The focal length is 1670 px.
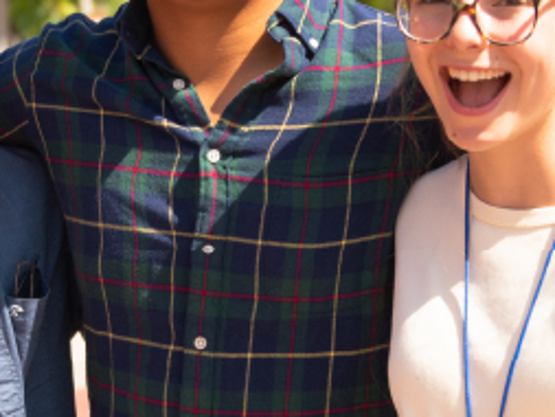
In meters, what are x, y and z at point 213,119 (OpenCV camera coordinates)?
(-0.10, -0.14, 2.67)

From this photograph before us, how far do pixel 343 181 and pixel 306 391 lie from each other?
33 cm

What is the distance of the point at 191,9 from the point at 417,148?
42 cm

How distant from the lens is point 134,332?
2.64 metres

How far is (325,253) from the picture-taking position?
258 centimetres

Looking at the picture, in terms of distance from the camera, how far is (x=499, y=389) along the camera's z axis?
230 centimetres

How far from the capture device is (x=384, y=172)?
262 centimetres

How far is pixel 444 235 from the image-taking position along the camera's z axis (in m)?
2.45

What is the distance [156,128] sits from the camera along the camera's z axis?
2.65 metres

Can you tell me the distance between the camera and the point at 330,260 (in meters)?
2.58

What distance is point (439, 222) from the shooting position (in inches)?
97.2

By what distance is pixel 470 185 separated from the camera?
8.05 ft

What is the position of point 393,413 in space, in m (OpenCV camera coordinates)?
(0.18, 0.32, 2.64)

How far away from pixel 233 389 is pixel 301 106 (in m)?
0.45

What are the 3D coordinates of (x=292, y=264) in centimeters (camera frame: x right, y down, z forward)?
(2, 9, 257)
